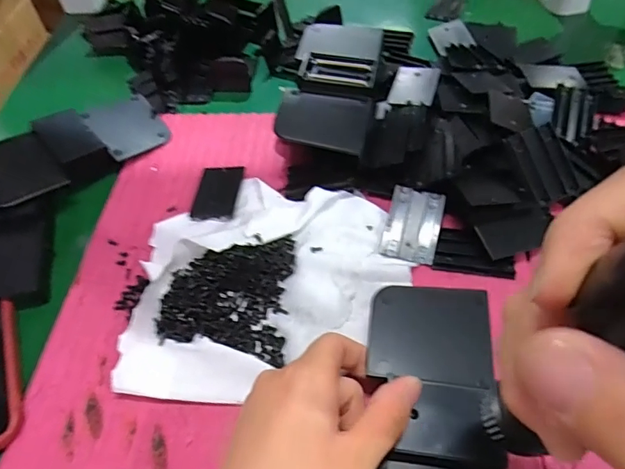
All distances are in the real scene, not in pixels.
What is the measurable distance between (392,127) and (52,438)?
31.6 cm

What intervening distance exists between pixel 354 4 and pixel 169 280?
44.5cm

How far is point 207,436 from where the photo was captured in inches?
11.00

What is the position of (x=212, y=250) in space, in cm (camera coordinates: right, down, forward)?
(-7.1, 1.2, 34.5)

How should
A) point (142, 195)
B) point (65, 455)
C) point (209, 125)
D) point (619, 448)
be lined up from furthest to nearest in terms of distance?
point (209, 125), point (142, 195), point (65, 455), point (619, 448)

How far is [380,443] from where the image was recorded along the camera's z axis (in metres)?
0.222

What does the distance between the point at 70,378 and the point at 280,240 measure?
0.527ft

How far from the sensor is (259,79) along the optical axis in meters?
0.499

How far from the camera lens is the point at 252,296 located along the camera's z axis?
1.075 feet

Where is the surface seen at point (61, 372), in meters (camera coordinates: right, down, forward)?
(-0.159, 0.087, 0.307)

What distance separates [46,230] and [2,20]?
1.718 m

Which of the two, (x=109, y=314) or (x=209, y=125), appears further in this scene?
(x=209, y=125)

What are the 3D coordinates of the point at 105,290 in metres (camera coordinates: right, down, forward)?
(-0.145, 0.039, 0.341)

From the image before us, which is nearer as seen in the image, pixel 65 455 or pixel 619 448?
pixel 619 448

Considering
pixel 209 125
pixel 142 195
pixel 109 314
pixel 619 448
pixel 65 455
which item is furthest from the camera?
pixel 209 125

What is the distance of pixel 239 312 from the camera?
32.0cm

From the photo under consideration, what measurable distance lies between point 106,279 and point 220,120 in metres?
0.186

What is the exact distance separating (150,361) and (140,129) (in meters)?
0.227

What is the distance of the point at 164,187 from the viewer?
1.311ft

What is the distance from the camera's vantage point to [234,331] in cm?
31.1

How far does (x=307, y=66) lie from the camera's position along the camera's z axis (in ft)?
1.318

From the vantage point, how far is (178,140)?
0.437 m

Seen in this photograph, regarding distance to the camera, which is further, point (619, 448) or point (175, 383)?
point (175, 383)
